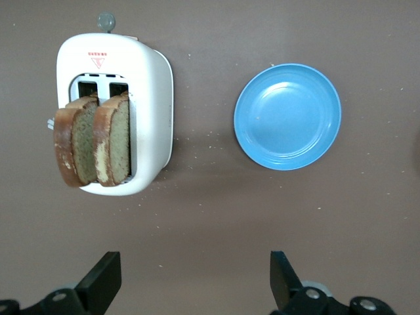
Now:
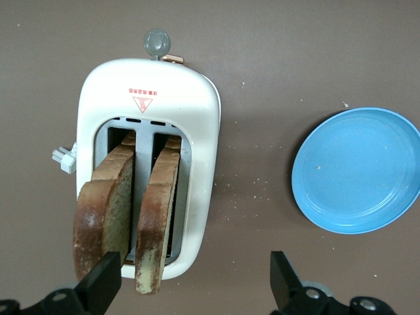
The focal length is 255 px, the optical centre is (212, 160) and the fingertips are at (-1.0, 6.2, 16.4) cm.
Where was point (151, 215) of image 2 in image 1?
[99, 122]
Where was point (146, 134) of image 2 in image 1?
[103, 85]
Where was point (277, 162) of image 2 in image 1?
[224, 117]
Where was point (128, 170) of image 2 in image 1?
[92, 109]
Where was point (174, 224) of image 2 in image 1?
[131, 150]
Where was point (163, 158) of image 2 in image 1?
[114, 97]
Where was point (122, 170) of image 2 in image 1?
[86, 105]
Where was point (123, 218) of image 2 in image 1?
[90, 139]
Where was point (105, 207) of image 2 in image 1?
[73, 121]
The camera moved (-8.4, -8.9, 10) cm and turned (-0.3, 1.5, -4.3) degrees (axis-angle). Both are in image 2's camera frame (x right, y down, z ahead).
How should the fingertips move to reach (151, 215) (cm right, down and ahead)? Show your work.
Same point in image 1: (99, 122)
Lens distortion: small
With the camera's turn undone = (99, 122) rotated by (0.3, -1.5, 4.3) degrees = (94, 111)
Parallax in y = 111 - 215 = -104 px
Pixels from centre = 111 - 160 = -49 px
Depth = (focal length * move down - pixels from centre * move ahead) / parallax = (255 * (-8.9) - (-49) * 10) / (-104) = (-2269.5 - (-490)) / (-104) = -1779.5 / (-104) = 17.1 cm
Right of the camera = (x - centre x) * depth / focal length = (151 - 212) * 17.1 / 255 = -4.1 cm
Down from the camera = (y - centre y) * depth / focal length = (215 - 160) * 17.1 / 255 = 3.7 cm
Offset = (right, down, depth) - fingertips = (-4.1, 3.7, 17.1) - (-1.0, 6.2, 16.4) = (-3.1, -2.5, 0.7) cm
Between the fingers? no
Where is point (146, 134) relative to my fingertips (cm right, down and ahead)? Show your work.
Same point in image 1: (103, 85)
Lens distortion: small
With the camera's turn undone = (103, 85) rotated by (0.3, -1.5, 4.3) degrees = (101, 74)
Parallax in y = 74 - 134 = -60 px
Pixels from centre = 74 - 160 = -86 px
Depth = (focal length * move down - pixels from centre * move ahead) / parallax = (255 * (-8.9) - (-86) * 10) / (-60) = (-2269.5 - (-860)) / (-60) = -1409.5 / (-60) = 23.5 cm
Right of the camera = (x - centre x) * depth / focal length = (146 - 212) * 23.5 / 255 = -6.1 cm
Down from the camera = (y - centre y) * depth / focal length = (134 - 160) * 23.5 / 255 = -2.4 cm
Offset = (right, down, depth) - fingertips = (-6.1, -2.4, 23.5) - (-1.0, 6.2, 16.4) = (-5.1, -8.6, 7.1) cm
Between the fingers? no
